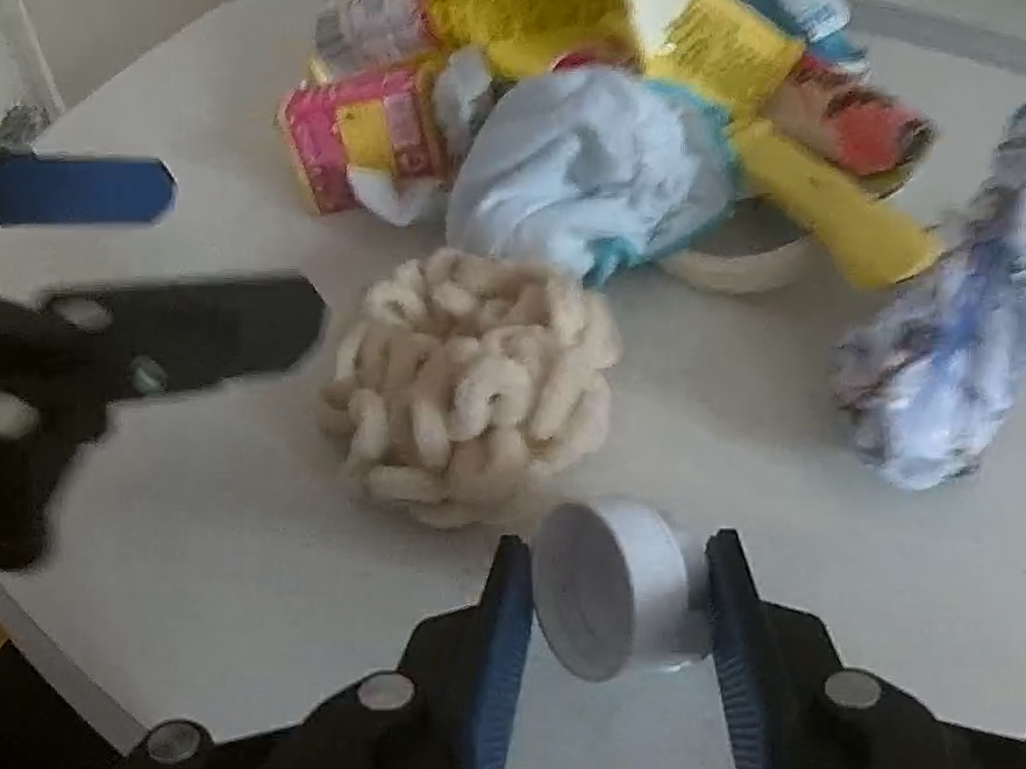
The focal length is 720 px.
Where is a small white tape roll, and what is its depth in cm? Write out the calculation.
Pixel: (617, 602)
Endpoints: (614, 499), (628, 673)
Apparent span = sqrt((628 - 614)^2 + (673 - 499)^2) = 175 px
True span ≈ 2.7 cm
Distance = focal length * true span / apparent span = 720 * 2.7 / 175 = 11.1 cm
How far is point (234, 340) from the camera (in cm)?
10.2
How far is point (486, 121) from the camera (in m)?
0.178
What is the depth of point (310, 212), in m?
0.225
